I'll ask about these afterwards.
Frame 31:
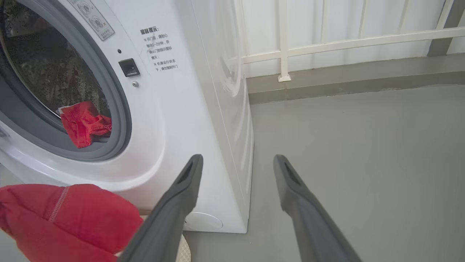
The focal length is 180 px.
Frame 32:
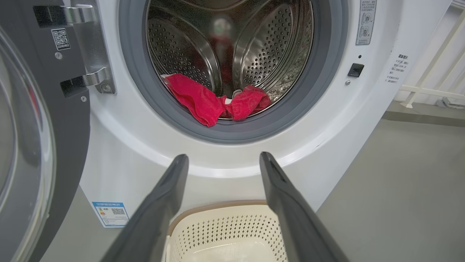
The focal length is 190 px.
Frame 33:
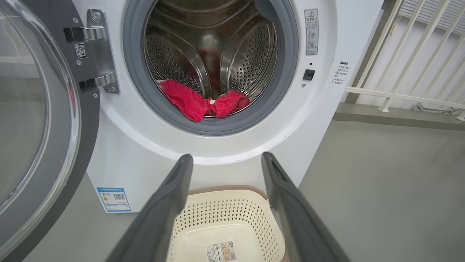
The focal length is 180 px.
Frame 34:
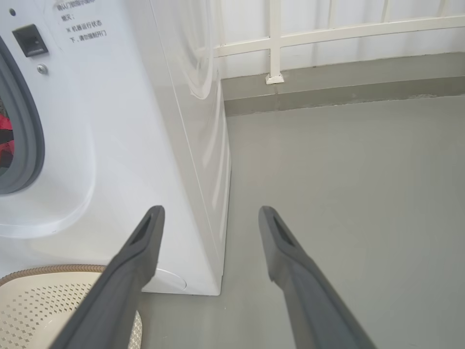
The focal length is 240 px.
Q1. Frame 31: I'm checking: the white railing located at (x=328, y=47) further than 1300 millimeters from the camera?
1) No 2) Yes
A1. 1

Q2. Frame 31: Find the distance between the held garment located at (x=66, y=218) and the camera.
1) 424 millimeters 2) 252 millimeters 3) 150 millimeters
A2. 2

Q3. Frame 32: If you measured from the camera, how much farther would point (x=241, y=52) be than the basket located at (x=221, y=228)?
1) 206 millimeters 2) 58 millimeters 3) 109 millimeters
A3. 3

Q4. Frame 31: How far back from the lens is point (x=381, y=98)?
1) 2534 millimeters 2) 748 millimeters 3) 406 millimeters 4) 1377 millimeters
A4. 2

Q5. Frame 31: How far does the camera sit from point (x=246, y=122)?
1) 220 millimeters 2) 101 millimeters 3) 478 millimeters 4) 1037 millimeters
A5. 3

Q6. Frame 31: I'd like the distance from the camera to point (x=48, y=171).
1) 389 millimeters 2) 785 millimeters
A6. 1

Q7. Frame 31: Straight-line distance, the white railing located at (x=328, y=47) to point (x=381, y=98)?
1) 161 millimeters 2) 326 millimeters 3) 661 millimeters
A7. 2

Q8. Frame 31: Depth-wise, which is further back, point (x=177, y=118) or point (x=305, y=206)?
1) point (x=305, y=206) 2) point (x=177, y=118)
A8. 2

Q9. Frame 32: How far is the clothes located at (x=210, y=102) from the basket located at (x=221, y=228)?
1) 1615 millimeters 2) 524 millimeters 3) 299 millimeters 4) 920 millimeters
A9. 3

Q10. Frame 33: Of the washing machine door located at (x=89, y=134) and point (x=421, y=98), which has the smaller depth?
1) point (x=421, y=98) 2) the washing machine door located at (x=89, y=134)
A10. 2

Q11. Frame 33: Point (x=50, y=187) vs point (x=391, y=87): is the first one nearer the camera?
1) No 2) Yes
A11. 2

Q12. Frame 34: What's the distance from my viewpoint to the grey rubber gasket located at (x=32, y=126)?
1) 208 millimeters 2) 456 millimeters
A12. 1

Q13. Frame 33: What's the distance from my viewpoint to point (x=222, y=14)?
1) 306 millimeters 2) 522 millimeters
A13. 2

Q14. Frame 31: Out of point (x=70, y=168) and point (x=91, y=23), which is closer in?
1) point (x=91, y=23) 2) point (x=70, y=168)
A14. 1

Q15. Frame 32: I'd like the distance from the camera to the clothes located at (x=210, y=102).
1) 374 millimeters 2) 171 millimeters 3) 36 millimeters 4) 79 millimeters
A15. 1

